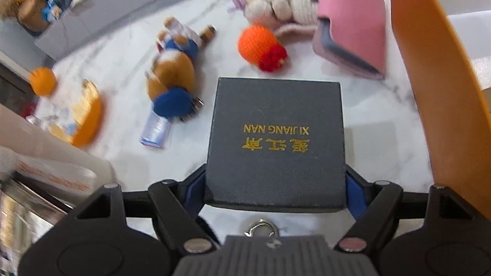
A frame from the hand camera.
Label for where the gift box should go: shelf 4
Hey, how wide's the dark grey box located at x=277, y=136? Report lengths in centimetres. Round it.
6
narrower than 6 cm, the orange crochet ball located at x=256, y=43? Reply YES or NO.
YES
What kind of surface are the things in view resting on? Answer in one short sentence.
They are on a white, marble-patterned surface.
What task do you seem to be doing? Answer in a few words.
Picking up or placing a small box
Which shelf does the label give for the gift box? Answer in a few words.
Shelf 4
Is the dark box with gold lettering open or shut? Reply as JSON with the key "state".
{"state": "shut"}
closer to camera: the orange crochet ball located at x=256, y=43 or the thing located at x=439, y=45?
thing located at x=439, y=45
